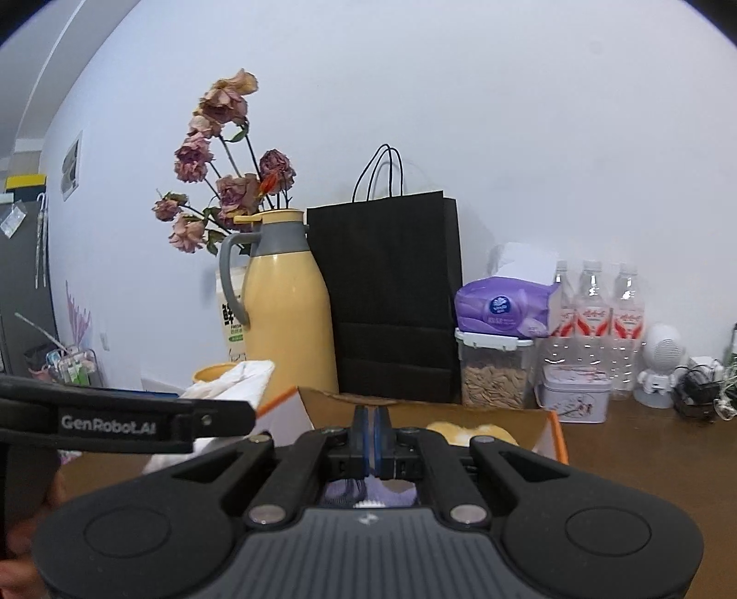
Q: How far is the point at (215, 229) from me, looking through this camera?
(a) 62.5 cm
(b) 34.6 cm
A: a
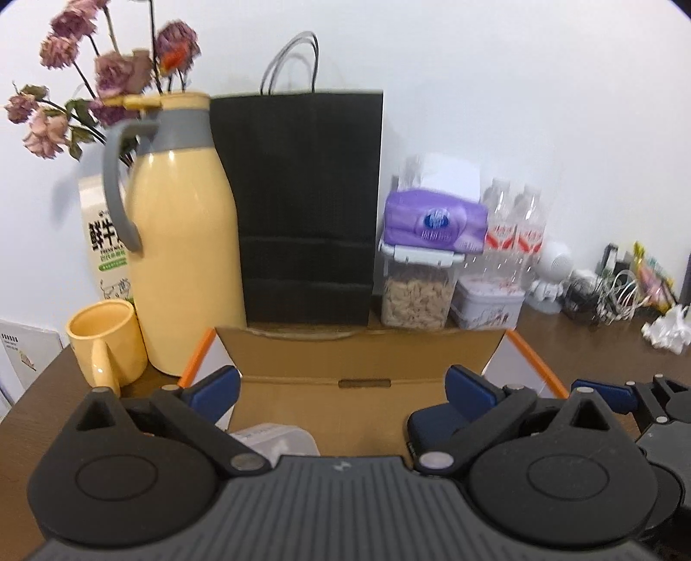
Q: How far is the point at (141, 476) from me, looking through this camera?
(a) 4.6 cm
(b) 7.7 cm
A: a
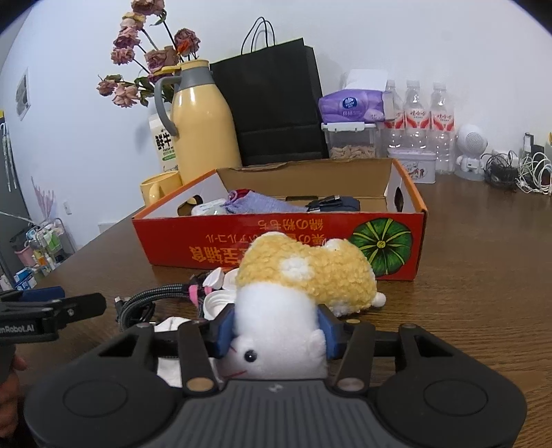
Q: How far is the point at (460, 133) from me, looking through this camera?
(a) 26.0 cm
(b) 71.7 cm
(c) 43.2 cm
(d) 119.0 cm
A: c
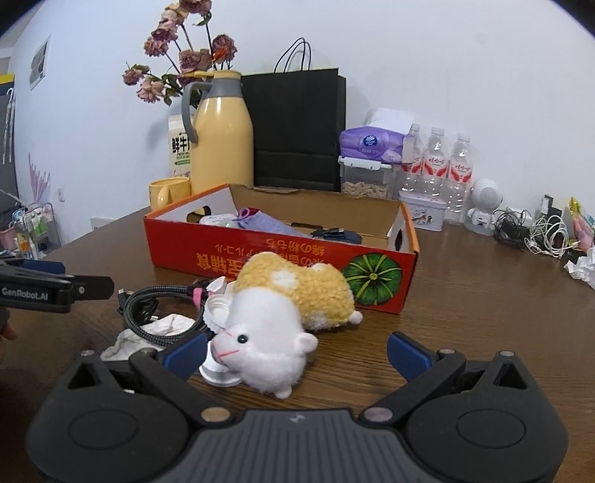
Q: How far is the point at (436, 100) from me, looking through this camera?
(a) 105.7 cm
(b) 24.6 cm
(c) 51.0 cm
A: c
